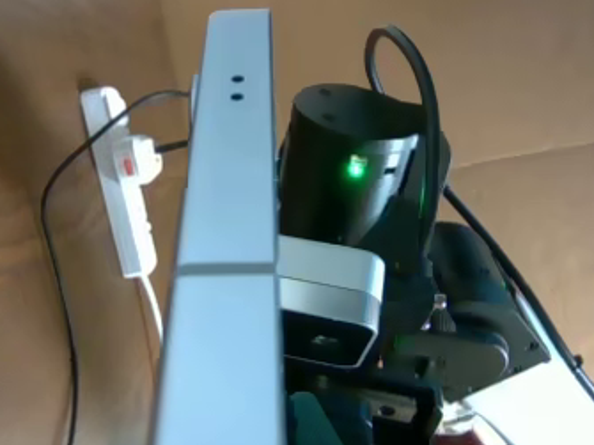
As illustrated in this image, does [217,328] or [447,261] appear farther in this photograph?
[447,261]

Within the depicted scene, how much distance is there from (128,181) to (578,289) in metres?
0.776

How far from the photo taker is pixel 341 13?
954 millimetres

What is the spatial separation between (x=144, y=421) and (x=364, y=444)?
464mm

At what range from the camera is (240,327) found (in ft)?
0.240

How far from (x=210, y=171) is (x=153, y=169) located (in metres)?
0.539

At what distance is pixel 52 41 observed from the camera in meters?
0.539

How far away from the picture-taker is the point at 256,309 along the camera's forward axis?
0.075 metres

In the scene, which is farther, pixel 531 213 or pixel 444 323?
pixel 531 213

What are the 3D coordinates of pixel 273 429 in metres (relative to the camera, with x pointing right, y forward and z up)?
(-0.003, 0.064, -0.023)

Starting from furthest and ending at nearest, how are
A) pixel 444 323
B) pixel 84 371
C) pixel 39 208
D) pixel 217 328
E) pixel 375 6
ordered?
pixel 375 6 > pixel 84 371 > pixel 39 208 > pixel 444 323 > pixel 217 328

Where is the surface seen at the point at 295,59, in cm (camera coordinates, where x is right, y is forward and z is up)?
(-0.5, 97.2, 27.4)

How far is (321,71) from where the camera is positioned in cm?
97.3

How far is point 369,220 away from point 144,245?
1.417 ft

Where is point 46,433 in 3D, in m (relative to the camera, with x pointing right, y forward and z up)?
(-0.189, 0.419, -0.160)

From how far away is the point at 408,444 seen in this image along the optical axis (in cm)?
22.9

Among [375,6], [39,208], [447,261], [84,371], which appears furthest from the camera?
[375,6]

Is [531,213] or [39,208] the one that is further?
[531,213]

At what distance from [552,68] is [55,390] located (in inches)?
33.97

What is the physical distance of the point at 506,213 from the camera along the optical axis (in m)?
0.987

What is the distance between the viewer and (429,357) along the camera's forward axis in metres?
0.264

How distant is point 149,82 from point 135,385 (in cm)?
45.3

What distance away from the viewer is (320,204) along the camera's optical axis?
0.783 ft
